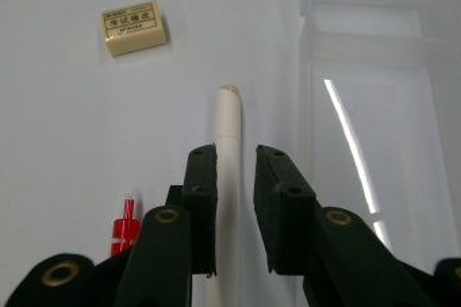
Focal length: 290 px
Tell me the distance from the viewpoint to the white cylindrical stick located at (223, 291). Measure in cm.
I'd estimate 10 cm.
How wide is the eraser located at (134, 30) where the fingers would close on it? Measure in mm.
My estimate is 31 mm.
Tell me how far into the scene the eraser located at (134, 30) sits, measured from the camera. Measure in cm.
About 16 cm.
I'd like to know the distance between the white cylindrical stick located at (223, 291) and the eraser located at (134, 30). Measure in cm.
13 cm
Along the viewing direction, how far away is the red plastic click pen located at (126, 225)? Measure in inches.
The camera is 5 in from the red plastic click pen located at (126, 225).
